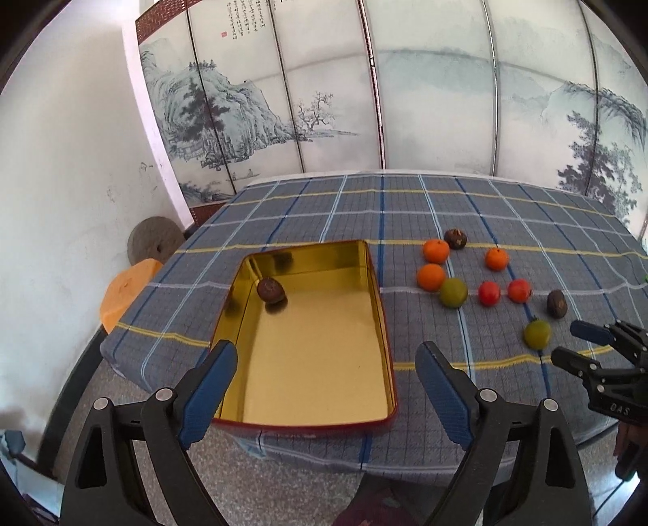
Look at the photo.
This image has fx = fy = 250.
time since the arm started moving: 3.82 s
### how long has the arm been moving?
it's been moving for 3.82 s.

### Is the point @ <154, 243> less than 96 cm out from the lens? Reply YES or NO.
NO

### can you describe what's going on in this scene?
a table with a checked cloth holds a shiny gold tray and a scattering of small round fruits in orange, red, green and dark brown. one dark fruit is already in the tray, and black gripper jaws reach in from the bottom of the view. behind the table is a tall panelled screen painted with misty mountains and trees.

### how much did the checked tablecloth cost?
i can't tell what the tablecloth cost from a photo.

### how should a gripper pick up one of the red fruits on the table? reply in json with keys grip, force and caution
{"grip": "close the jaws around opposite sides of the fruit", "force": "light, just enough to stop it slipping", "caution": "it may roll, and avoid bumping the fruits next to it"}

